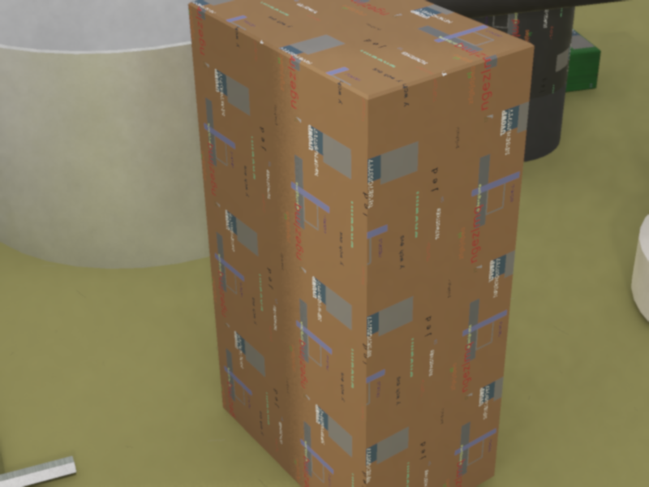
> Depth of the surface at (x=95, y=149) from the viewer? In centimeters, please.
49.5
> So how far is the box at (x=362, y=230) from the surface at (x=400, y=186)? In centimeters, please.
1.7
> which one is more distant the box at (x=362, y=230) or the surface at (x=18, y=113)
surface at (x=18, y=113)
